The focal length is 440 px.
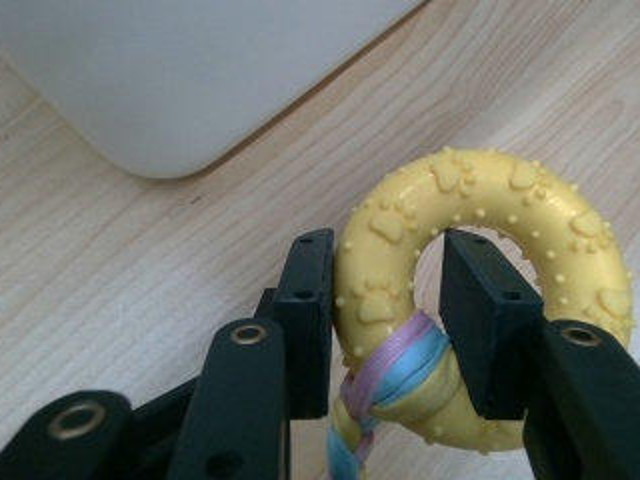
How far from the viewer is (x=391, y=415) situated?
0.076m

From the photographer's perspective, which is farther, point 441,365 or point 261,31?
point 261,31

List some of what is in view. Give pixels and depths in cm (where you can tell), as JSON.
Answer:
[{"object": "yellow ring toy", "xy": [559, 223]}, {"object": "pastel ribbon", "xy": [393, 377], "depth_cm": 7.4}]

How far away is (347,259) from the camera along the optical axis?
82 mm

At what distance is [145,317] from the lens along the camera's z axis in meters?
0.179

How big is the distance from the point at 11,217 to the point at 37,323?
5.3 centimetres

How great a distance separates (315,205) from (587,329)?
14.1 cm

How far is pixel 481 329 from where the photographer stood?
7.4cm

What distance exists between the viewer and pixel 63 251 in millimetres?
192

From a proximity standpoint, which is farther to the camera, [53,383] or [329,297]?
[53,383]

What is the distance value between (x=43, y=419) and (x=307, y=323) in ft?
0.124

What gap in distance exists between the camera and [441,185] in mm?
83

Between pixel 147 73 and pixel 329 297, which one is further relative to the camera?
pixel 147 73

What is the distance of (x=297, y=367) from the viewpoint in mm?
76

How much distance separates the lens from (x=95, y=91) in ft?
0.465

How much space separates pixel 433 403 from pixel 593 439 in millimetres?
28

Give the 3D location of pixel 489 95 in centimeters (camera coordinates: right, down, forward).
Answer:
(8.7, -7.5, 21.8)

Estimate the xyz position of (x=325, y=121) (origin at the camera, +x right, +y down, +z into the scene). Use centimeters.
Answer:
(0.3, -5.9, 21.4)
